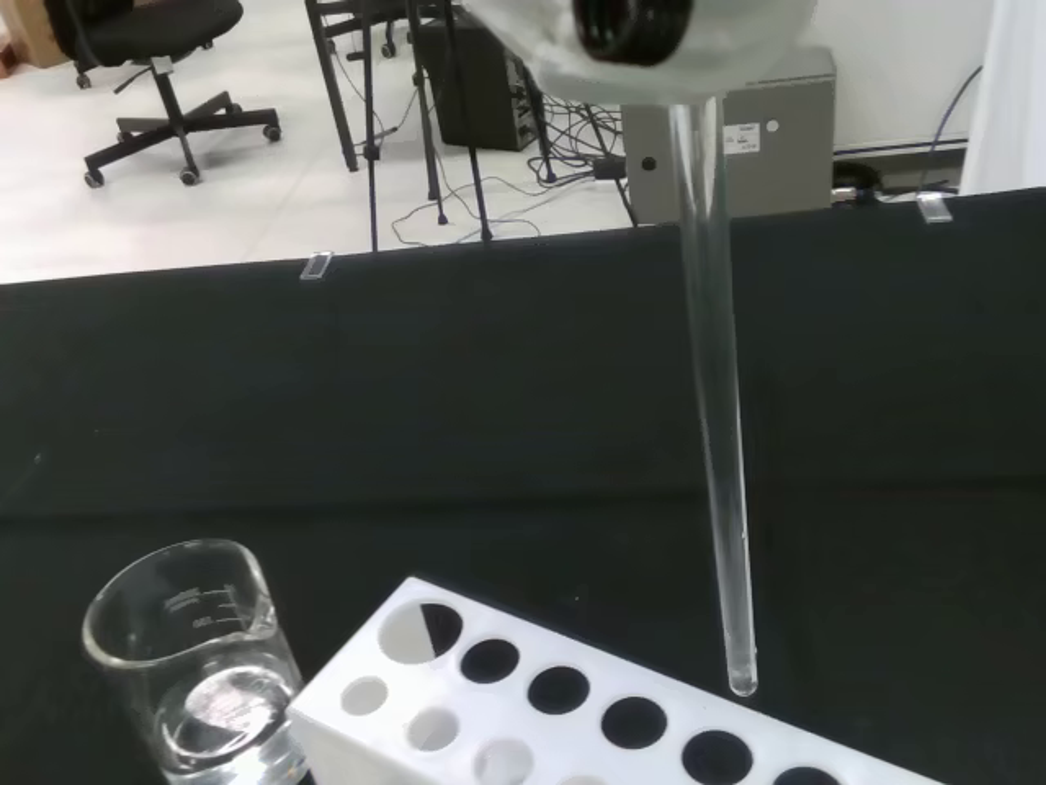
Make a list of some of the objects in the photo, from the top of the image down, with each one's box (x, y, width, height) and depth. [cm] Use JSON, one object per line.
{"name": "gray metal box", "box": [623, 47, 212, 177], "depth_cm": 214.5}
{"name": "glass beaker", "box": [82, 540, 224, 245], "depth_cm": 43.6}
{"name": "white test tube rack", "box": [289, 579, 643, 206], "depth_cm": 34.6}

